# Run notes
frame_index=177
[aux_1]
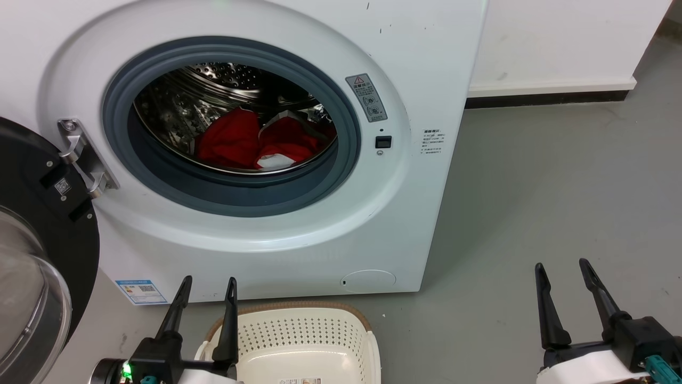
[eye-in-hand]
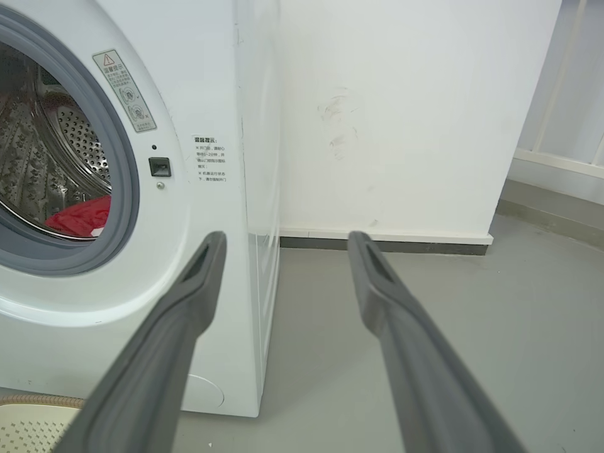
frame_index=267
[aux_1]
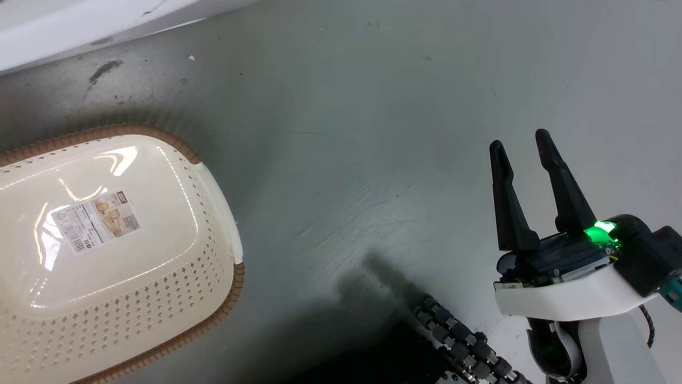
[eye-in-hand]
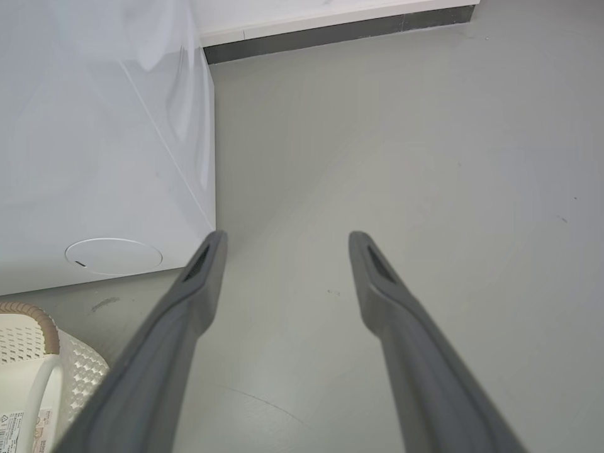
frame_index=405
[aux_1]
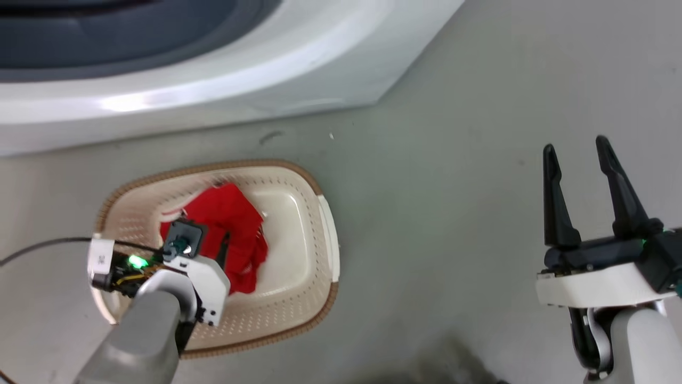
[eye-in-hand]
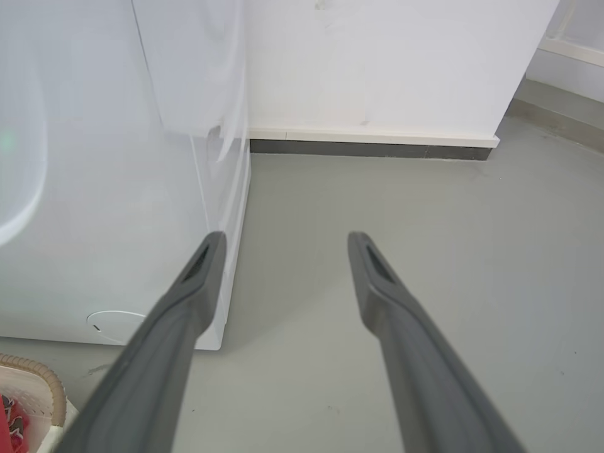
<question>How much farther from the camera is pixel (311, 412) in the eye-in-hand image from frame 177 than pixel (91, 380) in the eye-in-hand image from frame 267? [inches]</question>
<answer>11.0 in</answer>
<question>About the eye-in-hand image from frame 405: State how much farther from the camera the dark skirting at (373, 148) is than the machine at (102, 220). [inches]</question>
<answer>25.2 in</answer>
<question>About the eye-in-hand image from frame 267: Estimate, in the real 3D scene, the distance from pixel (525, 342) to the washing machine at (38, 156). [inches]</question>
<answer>22.1 in</answer>
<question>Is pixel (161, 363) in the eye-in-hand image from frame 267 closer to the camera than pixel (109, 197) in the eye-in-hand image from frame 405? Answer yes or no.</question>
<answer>yes</answer>
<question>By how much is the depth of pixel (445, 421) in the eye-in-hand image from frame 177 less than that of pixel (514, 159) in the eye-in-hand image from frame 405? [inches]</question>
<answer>35.1 in</answer>
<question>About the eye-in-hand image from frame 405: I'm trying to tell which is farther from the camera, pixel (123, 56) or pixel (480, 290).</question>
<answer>pixel (480, 290)</answer>
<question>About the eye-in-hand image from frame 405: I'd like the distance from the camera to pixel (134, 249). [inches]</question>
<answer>11.4 in</answer>
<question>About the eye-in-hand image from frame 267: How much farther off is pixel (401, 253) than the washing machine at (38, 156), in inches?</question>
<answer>9.4 in</answer>
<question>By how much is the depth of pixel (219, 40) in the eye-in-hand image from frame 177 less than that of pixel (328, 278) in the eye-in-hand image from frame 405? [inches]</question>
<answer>13.3 in</answer>
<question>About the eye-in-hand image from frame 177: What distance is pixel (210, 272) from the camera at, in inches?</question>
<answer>3.6 in</answer>
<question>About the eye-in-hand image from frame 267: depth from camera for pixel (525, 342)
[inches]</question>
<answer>15.8 in</answer>
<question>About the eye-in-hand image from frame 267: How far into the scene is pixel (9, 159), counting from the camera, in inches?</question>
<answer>9.2 in</answer>
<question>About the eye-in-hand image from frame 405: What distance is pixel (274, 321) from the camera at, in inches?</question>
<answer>20.9 in</answer>
